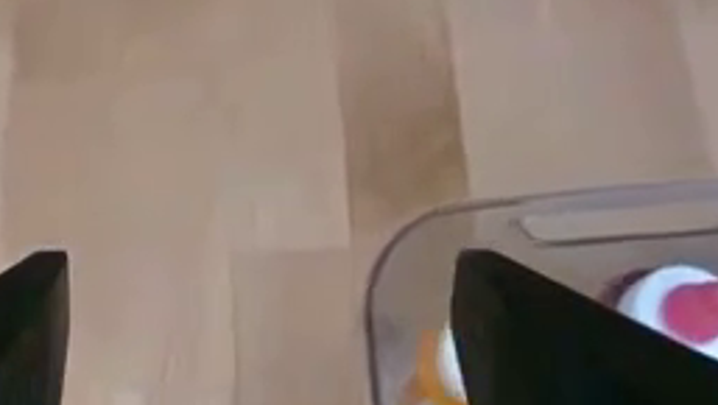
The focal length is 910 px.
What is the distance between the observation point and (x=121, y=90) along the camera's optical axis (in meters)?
0.377

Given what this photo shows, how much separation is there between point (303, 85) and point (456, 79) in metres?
0.064

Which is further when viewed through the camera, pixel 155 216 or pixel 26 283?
pixel 155 216

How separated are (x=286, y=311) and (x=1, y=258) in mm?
117

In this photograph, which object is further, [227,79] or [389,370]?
[227,79]

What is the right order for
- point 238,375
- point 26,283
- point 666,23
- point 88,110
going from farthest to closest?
point 666,23 → point 88,110 → point 238,375 → point 26,283

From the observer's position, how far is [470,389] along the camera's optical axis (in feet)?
0.343

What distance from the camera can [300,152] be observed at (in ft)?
1.227

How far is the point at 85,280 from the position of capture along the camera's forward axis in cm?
35.1

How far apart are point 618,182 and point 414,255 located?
8.5 cm

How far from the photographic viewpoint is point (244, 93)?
0.380 metres

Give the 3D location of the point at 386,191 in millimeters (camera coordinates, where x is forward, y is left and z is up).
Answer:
(371, -9, 5)

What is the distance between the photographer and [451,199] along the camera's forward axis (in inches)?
14.65

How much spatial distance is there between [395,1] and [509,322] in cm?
32.0

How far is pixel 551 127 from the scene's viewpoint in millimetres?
384

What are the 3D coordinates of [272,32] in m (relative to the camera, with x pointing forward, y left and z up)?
(0.391, 0.038, 0.074)

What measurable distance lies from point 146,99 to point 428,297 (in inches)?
5.56

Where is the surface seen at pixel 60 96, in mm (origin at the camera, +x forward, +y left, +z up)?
(375, 129, 46)

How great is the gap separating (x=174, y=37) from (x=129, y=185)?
71 mm

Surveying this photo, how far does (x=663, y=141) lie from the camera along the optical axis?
385mm

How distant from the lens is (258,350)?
0.348 m

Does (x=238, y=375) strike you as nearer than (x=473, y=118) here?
Yes

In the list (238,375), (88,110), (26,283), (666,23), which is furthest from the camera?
(666,23)
